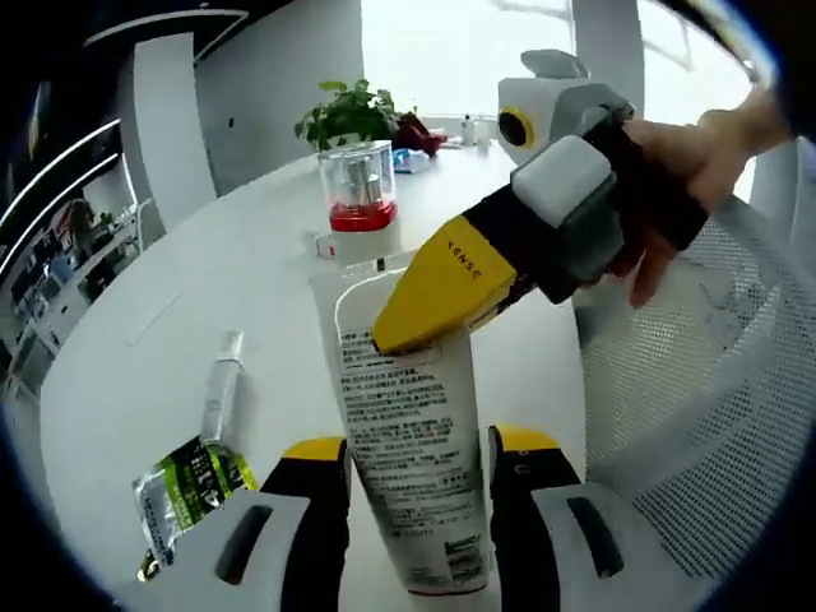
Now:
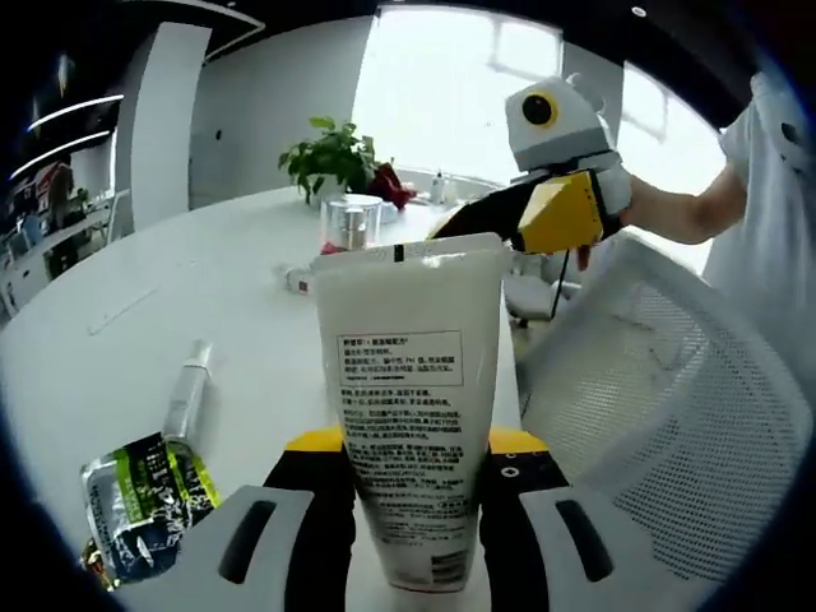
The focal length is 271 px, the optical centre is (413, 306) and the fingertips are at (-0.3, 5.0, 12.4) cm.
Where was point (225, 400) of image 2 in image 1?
[260, 391]
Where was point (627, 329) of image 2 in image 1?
[676, 266]
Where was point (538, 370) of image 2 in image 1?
[599, 315]
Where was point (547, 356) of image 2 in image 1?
[608, 299]
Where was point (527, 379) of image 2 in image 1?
[588, 325]
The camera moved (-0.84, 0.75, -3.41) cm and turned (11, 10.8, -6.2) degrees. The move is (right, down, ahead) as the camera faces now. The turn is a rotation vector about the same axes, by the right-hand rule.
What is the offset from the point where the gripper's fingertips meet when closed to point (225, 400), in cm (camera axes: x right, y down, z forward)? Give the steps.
Same point in image 1: (260, 391)
Lens distortion: too large to triangulate
Depth by eye ≈ 19.3 cm
Right of the camera ≈ -17.3 cm
Down from the camera ≈ 8.7 cm
Offset = (right, down, depth) - fingertips = (-17.3, 8.7, 19.3) - (-0.3, 5.0, 12.4) = (-17.0, 3.7, 6.9) cm
Between the fingers? no
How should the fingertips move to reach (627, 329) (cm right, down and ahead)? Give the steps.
Same point in image 1: (676, 266)
Lens distortion: too large to triangulate
Depth by eye ≈ 19.4 cm
Right of the camera ≈ 20.1 cm
Down from the camera ≈ 2.2 cm
Offset = (right, down, depth) - fingertips = (20.1, 2.2, 19.4) - (-0.3, 5.0, 12.4) = (20.4, -2.8, 7.0) cm
Between the fingers? no
